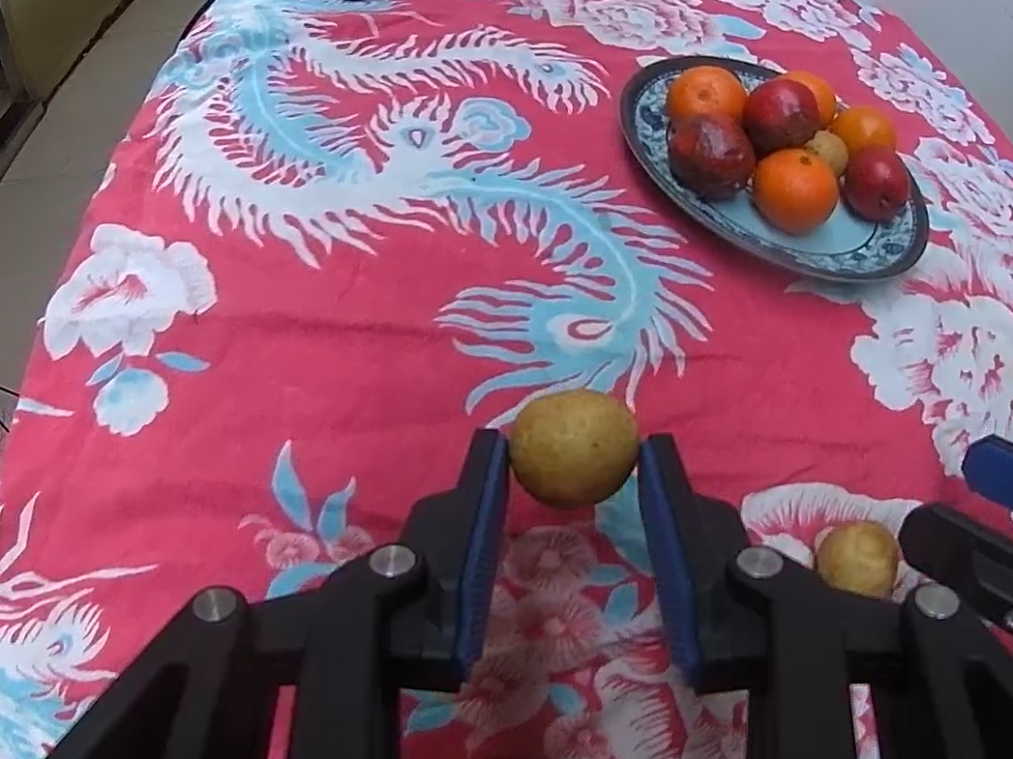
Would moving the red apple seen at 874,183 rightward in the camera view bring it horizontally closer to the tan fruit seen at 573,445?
No
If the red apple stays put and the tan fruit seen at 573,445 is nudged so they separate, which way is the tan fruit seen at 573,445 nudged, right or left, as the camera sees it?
Left
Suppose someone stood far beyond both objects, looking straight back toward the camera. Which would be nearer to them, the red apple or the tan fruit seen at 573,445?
The red apple
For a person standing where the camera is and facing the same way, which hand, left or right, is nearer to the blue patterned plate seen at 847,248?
Right
